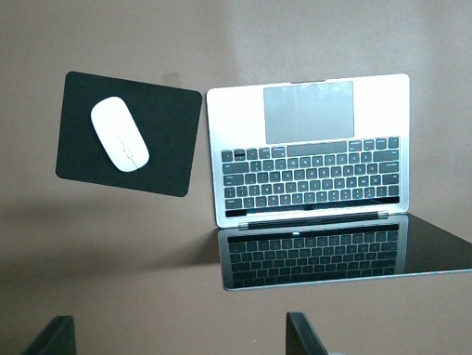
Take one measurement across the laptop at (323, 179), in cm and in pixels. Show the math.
Physical span ~ 30.2 cm
Opposite edges: (213, 188), (408, 173)
Apparent span = sqrt((408 - 213)**2 + (188 - 173)**2) = 196 px
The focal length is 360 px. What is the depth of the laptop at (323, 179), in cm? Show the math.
Distance from the camera = focal length * physical span / apparent span = 360 * 30.2 / 196 = 55.5 cm
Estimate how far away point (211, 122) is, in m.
0.537
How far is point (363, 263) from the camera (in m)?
0.392
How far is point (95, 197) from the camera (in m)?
0.558
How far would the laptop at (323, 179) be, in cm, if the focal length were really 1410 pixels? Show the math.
Distance from the camera = focal length * physical span / apparent span = 1410 * 30.2 / 196 = 217.3 cm
